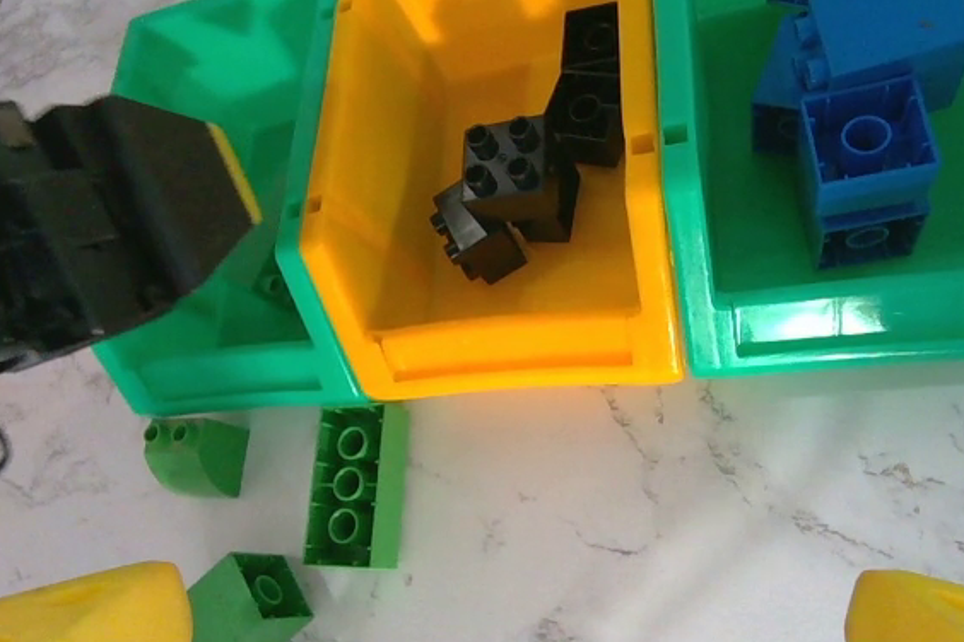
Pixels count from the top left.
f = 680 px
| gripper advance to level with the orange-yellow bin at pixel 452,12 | 25 cm |
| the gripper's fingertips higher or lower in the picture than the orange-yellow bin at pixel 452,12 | lower |
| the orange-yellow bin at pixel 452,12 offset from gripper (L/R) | 3 cm left |
